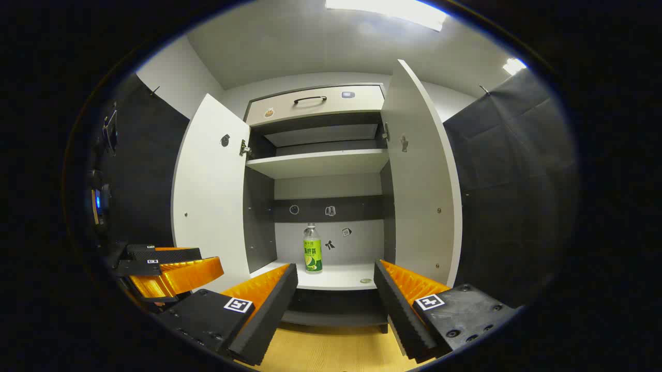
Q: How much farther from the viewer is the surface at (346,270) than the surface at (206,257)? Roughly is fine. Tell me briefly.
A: Something like 10 in.
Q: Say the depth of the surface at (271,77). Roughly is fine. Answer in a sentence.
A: I'd estimate 54 in.
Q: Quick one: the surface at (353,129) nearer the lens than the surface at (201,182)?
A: no
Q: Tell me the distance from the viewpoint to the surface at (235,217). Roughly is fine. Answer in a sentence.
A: The depth is 17 in.
